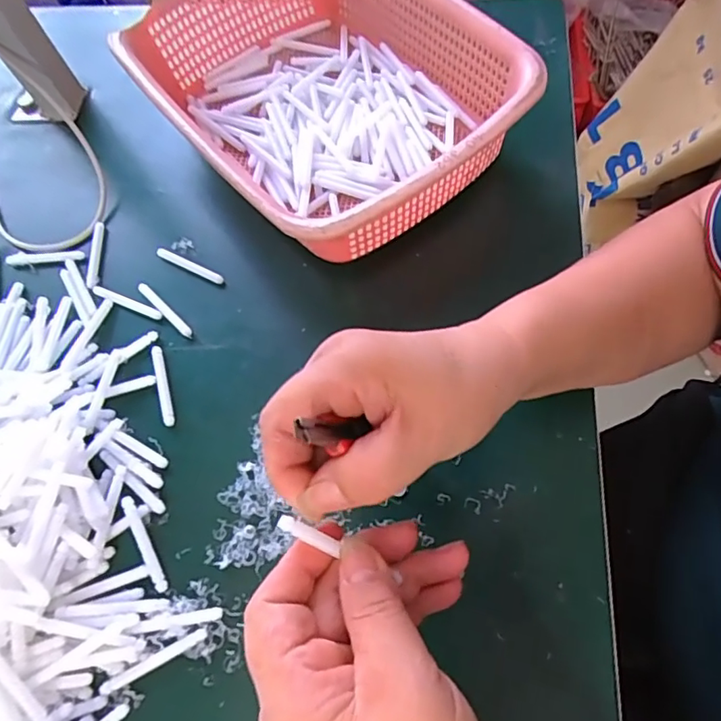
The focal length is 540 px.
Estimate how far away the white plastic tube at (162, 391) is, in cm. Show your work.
Edge pixels: (155, 344), (170, 428)
Physical span ≈ 5.7 cm
Apparent span = √((170 - 155)² + (428 - 344)²) = 85 px
Distance = focal length × physical span / apparent span = 540 × 5.7 / 85 = 36.2 cm
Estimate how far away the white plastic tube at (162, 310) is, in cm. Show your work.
Edge pixels: (138, 284), (192, 338)
Physical span ≈ 5.4 cm
Apparent span = √((192 - 138)² + (338 - 284)²) = 76 px
Distance = focal length × physical span / apparent span = 540 × 5.4 / 76 = 38.4 cm
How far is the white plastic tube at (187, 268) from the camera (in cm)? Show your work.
Edge pixels: (156, 250), (225, 284)
Physical span ≈ 5.7 cm
Apparent span = √((225 - 156)² + (284 - 250)²) = 77 px
Distance = focal length × physical span / apparent span = 540 × 5.7 / 77 = 40.0 cm
